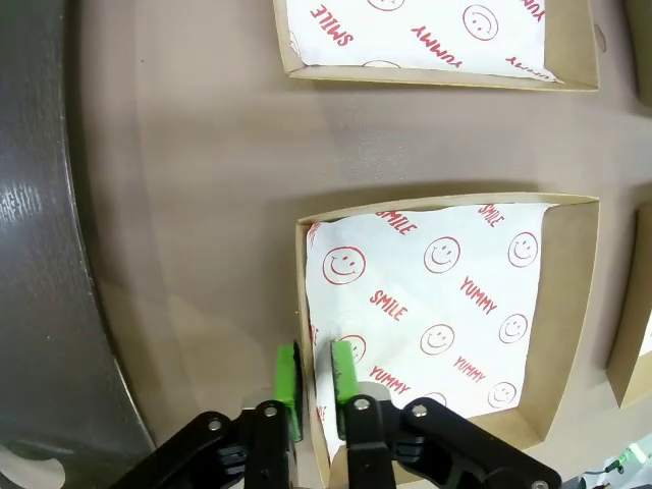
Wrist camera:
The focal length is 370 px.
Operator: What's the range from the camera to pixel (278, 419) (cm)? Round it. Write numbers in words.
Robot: ten centimetres
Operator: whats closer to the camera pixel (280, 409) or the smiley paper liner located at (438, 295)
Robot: pixel (280, 409)
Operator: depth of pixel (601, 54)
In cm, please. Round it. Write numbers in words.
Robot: fourteen centimetres
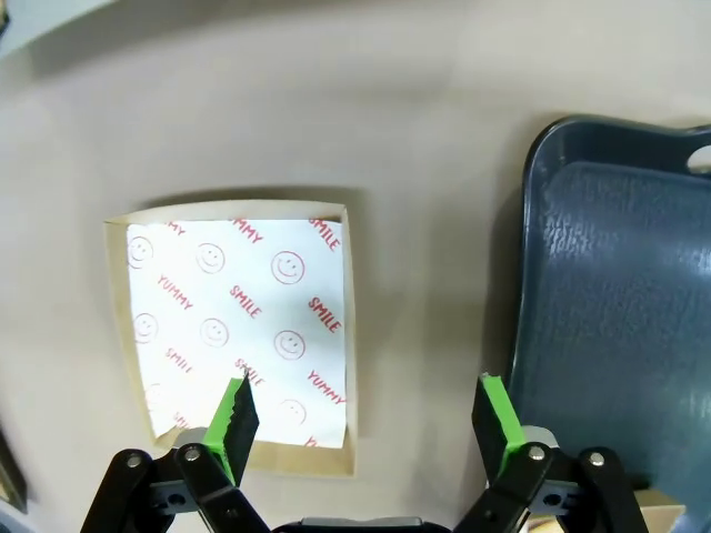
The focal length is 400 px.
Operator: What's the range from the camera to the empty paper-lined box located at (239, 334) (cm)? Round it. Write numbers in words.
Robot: twenty-two centimetres
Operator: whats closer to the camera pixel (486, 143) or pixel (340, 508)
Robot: pixel (486, 143)
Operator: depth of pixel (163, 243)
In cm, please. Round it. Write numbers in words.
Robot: twenty centimetres
